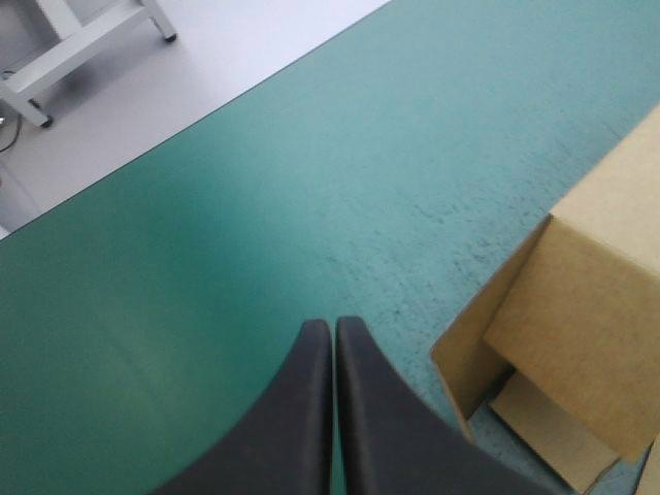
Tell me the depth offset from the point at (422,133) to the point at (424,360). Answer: Just about -11 centimeters.
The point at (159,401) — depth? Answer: That's 48 centimeters.
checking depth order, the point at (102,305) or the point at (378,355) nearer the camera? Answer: It's the point at (378,355).
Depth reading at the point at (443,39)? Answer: It's 60 centimeters away.
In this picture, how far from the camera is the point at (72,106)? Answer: Somewhere near 190 centimeters.
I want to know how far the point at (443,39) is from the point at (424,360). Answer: Somewhere around 38 centimeters.
